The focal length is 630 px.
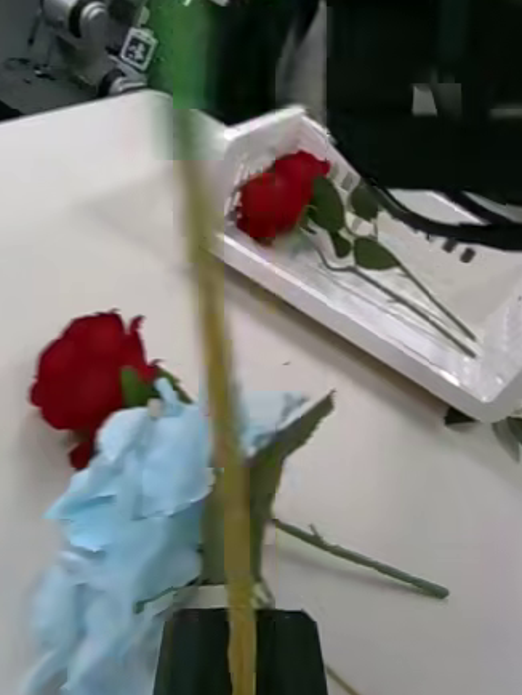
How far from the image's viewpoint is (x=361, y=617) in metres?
0.393

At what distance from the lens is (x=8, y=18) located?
316.2cm

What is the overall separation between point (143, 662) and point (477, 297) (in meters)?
0.638

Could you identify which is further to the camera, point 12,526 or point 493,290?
point 493,290

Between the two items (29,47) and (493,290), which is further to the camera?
(29,47)

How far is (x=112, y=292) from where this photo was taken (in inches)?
20.72

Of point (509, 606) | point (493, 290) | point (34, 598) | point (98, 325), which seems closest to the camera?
point (34, 598)

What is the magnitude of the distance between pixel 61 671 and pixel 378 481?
0.276 metres

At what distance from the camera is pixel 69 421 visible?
372mm

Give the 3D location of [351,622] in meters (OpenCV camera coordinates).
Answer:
(0.054, 0.165, 0.387)

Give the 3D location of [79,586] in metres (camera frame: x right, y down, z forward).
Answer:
(-0.074, 0.098, 0.260)

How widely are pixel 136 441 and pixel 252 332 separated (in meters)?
0.292

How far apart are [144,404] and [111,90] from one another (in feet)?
6.721

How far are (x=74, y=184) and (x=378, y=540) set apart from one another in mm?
446

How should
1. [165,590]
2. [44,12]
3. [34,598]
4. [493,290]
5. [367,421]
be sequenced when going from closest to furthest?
[165,590] < [34,598] < [367,421] < [493,290] < [44,12]

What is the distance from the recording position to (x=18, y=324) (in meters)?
0.448

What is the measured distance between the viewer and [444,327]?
736 millimetres

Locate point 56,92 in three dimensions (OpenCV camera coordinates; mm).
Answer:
(-751, -942, 2238)

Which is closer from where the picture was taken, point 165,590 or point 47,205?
point 165,590

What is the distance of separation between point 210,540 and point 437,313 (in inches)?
22.27

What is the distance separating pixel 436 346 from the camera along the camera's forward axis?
27.39 inches

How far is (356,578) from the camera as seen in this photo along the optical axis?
413 mm

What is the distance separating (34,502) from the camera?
35.2 cm
